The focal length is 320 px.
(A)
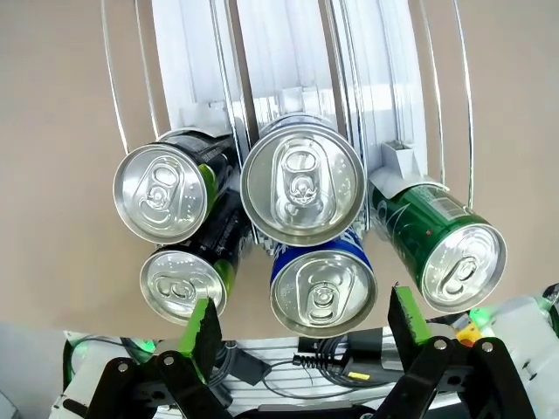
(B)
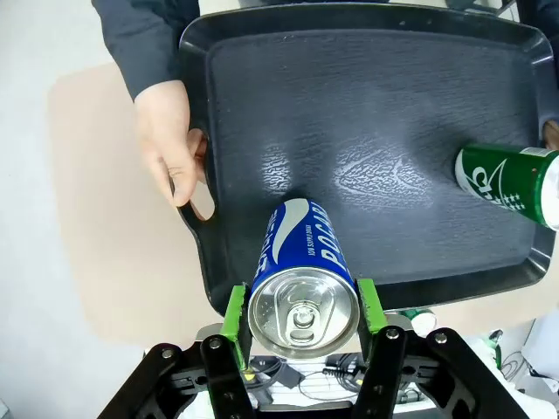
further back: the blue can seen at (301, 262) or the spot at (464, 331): spot at (464, 331)
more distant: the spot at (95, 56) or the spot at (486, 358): spot at (95, 56)
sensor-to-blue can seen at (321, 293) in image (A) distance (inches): 5.7
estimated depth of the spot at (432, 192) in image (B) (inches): 10.9
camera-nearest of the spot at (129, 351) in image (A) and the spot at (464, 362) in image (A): spot at (464, 362) in image (A)
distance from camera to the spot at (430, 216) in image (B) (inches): 11.2
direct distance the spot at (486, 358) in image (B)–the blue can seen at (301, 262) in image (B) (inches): 34.2
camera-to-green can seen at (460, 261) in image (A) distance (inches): 5.4
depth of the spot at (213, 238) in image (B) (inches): 11.7
